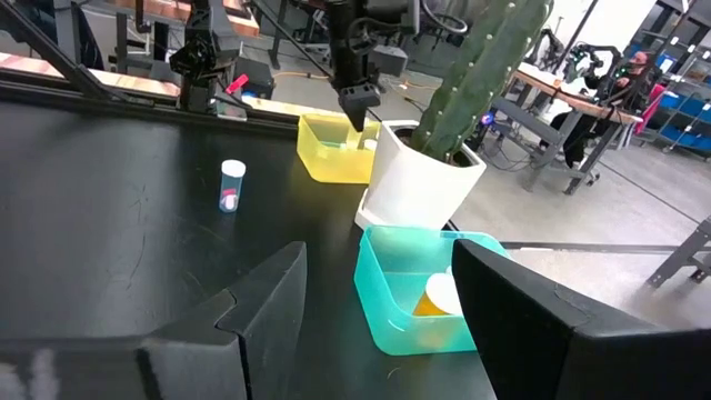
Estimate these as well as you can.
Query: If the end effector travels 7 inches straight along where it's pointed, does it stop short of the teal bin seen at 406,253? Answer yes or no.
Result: yes
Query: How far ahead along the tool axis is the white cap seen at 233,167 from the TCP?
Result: The along-axis distance from the fingertips to the white cap seen at 233,167 works out to 312 millimetres.
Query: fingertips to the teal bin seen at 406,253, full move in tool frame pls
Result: In the end effector's own frame, reaching the teal bin seen at 406,253 takes a move of 51 millimetres to the right, 157 millimetres down and 282 millimetres forward.
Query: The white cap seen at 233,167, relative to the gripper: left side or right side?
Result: Relative to the gripper, the white cap seen at 233,167 is on the left.
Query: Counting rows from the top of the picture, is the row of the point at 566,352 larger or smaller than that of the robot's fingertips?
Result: The row number is larger for the point at 566,352.
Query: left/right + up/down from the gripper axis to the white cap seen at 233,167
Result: In gripper coordinates, pointing the fingers straight at the white cap seen at 233,167 calls for a shift of 150 millimetres to the left and 60 millimetres down.
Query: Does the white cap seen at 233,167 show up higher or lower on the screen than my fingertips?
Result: In the picture, the white cap seen at 233,167 appears higher than the fingertips.
